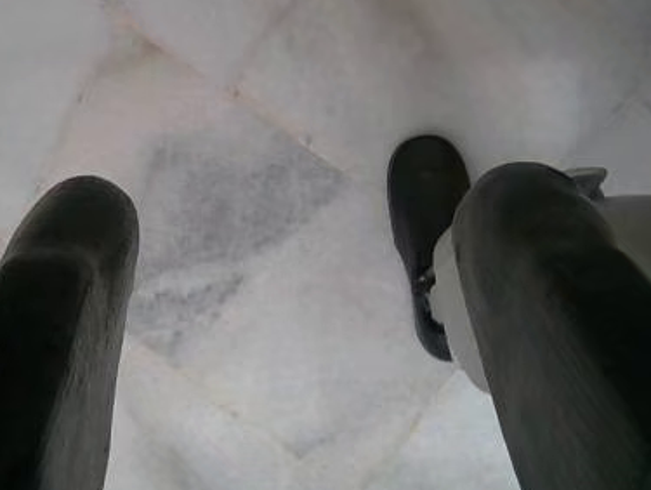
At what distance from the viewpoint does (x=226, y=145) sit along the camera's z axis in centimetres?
61.9

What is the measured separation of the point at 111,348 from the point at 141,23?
56.9 cm

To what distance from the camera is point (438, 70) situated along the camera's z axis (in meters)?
0.60

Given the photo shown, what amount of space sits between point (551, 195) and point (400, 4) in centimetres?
54.1

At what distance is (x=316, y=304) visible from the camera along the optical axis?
2.105 ft

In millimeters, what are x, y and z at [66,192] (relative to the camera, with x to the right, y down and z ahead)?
(-36, -7, 94)

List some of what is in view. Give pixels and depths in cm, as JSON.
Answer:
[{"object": "pale floor tiles", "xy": [207, 26], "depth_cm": 60.1}]

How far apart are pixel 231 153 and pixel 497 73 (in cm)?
23.7

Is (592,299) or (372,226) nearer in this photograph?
(592,299)

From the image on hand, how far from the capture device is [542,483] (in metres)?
0.08

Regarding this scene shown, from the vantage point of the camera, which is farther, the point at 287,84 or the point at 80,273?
the point at 287,84

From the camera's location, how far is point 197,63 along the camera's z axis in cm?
60.7

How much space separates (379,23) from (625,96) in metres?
0.21

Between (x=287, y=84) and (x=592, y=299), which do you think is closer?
(x=592, y=299)

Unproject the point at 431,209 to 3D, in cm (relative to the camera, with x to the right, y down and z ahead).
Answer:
(8.4, -3.0, 58.4)

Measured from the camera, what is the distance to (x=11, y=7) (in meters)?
0.60

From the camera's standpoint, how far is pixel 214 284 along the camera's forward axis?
0.64 meters

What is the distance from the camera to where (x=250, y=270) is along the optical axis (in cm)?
63.9
